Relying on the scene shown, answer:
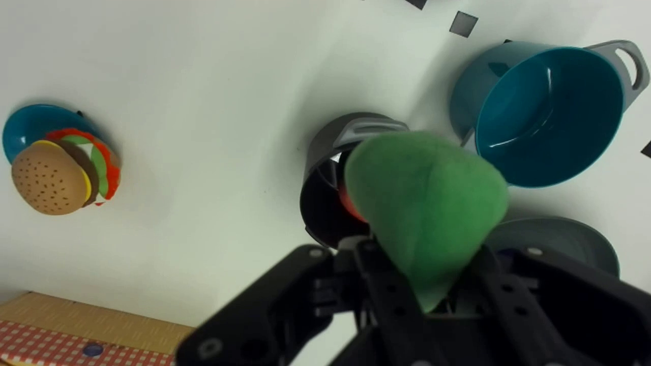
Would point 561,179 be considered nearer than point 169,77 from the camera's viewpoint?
Yes

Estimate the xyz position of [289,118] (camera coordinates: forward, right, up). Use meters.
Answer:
(0.367, -0.037, 0.064)

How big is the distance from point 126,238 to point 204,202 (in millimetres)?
105

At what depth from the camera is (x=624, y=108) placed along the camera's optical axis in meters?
0.290

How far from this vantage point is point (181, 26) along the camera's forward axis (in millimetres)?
329

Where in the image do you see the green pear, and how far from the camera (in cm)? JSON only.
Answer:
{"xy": [426, 198], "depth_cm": 12.0}

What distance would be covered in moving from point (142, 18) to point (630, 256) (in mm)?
604

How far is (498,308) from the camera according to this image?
90 millimetres

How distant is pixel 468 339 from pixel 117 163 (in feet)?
1.193

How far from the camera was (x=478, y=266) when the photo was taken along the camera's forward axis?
0.116 meters

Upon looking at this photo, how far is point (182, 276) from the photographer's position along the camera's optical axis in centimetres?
44.8

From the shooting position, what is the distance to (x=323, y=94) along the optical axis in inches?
14.09

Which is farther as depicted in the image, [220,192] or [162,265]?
[162,265]

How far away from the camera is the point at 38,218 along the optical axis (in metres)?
0.409

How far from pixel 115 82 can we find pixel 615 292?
390 millimetres

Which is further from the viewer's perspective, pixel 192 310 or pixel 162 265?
pixel 192 310

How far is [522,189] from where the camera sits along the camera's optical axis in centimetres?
41.6

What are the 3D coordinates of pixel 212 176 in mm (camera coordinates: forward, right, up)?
(392, -120, 8)
